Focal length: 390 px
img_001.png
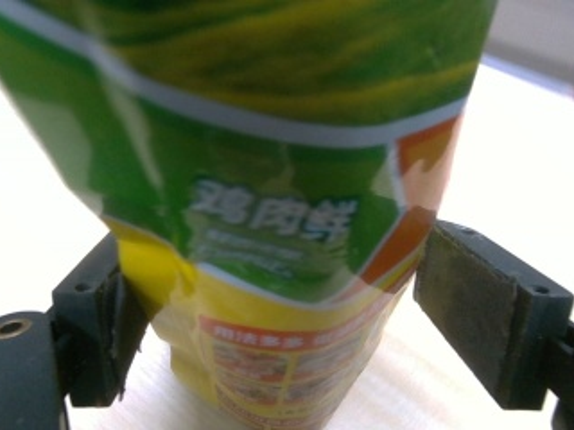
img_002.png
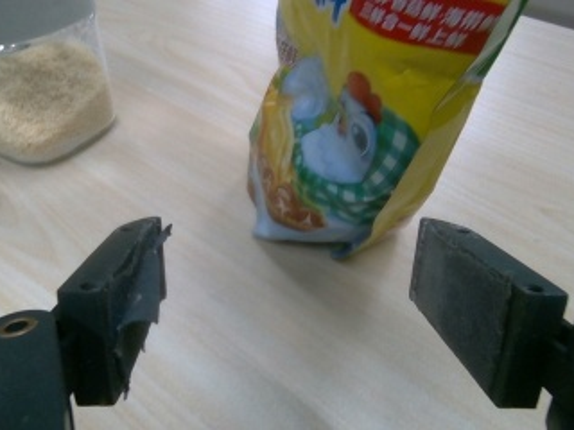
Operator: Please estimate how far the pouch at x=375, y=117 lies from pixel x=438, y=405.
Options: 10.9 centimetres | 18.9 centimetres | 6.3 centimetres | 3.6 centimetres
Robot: 10.9 centimetres
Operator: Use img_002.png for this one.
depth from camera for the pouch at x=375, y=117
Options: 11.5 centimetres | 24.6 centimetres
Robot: 11.5 centimetres
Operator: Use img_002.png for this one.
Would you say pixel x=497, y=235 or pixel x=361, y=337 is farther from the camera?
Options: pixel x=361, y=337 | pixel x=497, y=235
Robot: pixel x=497, y=235
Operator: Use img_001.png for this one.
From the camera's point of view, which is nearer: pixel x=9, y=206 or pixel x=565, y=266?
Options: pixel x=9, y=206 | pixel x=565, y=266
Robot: pixel x=9, y=206
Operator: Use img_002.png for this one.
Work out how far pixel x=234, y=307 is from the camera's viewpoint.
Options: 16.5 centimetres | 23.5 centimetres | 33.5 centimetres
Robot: 16.5 centimetres
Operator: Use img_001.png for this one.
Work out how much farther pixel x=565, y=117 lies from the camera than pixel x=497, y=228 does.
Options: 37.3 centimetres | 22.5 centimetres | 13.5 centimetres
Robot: 13.5 centimetres
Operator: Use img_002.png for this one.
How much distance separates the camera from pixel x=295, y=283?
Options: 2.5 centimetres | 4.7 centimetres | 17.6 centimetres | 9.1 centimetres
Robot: 17.6 centimetres
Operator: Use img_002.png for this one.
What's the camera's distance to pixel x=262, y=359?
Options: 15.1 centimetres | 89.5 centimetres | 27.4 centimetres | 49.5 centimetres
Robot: 15.1 centimetres
